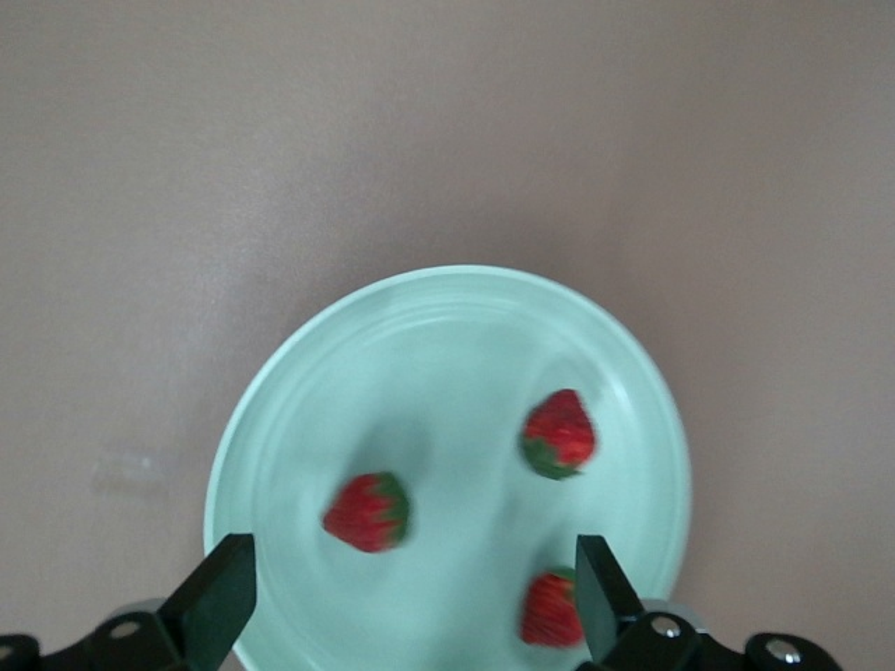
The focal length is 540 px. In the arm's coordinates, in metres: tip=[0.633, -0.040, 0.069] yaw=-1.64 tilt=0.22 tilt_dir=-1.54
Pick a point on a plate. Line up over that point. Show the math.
Plate: at (414, 378)
Spot straight below the gripper: (397, 492)
Offset right in the image: about 0.010 m
Offset up in the image: about 0.043 m
Image right, in the arm's axes = (cos(yaw), sin(yaw)) = (cos(-1.64), sin(-1.64)) = (-0.069, -0.998)
Image up, in the arm's axes = (-sin(yaw), cos(yaw)) = (0.998, -0.069)
Move = offset right * image right + offset up * image up = 0.010 * (-0.069, -0.998) + 0.043 * (0.998, -0.069) = (0.042, -0.013) m
Target = tip + move = (0.633, -0.040) + (0.042, -0.013) = (0.675, -0.053) m
Distance to move = sqrt(0.042^2 + (-0.013)^2) = 0.044 m
Already lined up (within 0.02 m)? 0.044 >= 0.02, so no
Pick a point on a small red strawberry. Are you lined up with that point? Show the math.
Small red strawberry: at (551, 622)
Spot straight below the gripper: (397, 492)
Offset right in the image: about 0.064 m
Offset up in the image: about -0.063 m
Image right, in the arm's axes = (cos(yaw), sin(yaw)) = (cos(-1.64), sin(-1.64)) = (-0.069, -0.998)
Image up, in the arm's axes = (-sin(yaw), cos(yaw)) = (0.998, -0.069)
Move = offset right * image right + offset up * image up = 0.064 * (-0.069, -0.998) + (-0.063) * (0.998, -0.069) = (-0.067, -0.060) m
Target = tip + move = (0.633, -0.040) + (-0.067, -0.060) = (0.566, -0.100) m
Distance to move = sqrt((-0.067)^2 + (-0.060)^2) = 0.090 m
Lined up (within 0.02 m)? 0.090 >= 0.02, so no
